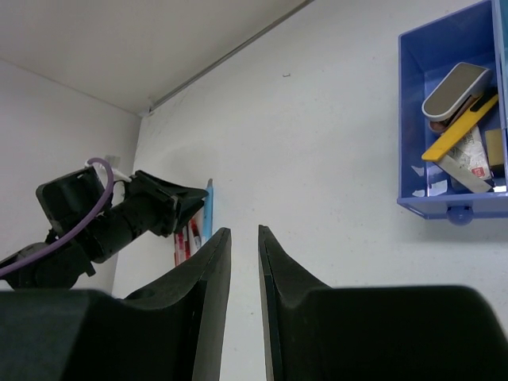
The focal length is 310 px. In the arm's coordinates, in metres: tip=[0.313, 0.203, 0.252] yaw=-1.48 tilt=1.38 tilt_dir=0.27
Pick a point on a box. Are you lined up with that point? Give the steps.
Box: pixel (470, 35)
Spot straight below the gripper: (414, 283)
Offset right in the picture ≈ 0.110 m
Offset up in the picture ≈ 0.201 m
Picture right, in the arm's axes = (cos(yaw), sin(yaw)) = (cos(-1.48), sin(-1.48)) = (0.091, -0.996)
Picture up, in the arm's axes = (-sin(yaw), cos(yaw)) = (0.996, 0.091)
Move = offset right × picture right + offset up × picture up = 0.110 × (0.091, -0.996) + 0.201 × (0.996, 0.091) = (0.210, -0.091) m
New position = tip + move = (0.313, 0.203) + (0.210, -0.091) = (0.523, 0.112) m
Distance to move = √(0.210² + (-0.091)²) = 0.229 m
Lined up (within 0.02 m)? 0.229 ≥ 0.02, so no
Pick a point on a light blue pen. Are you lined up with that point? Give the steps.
Light blue pen: pixel (209, 202)
Spot straight below the gripper: (414, 283)
Offset right in the picture ≈ -0.308 m
Offset up in the picture ≈ 0.175 m
Picture right, in the arm's axes = (cos(yaw), sin(yaw)) = (cos(-1.48), sin(-1.48)) = (0.091, -0.996)
Picture up, in the arm's axes = (-sin(yaw), cos(yaw)) = (0.996, 0.091)
Move = offset right × picture right + offset up × picture up = -0.308 × (0.091, -0.996) + 0.175 × (0.996, 0.091) = (0.146, 0.323) m
New position = tip + move = (0.313, 0.203) + (0.146, 0.323) = (0.459, 0.526) m
Distance to move = √(0.146² + 0.323²) = 0.354 m
Lined up (within 0.02 m)? 0.354 ≥ 0.02, so no
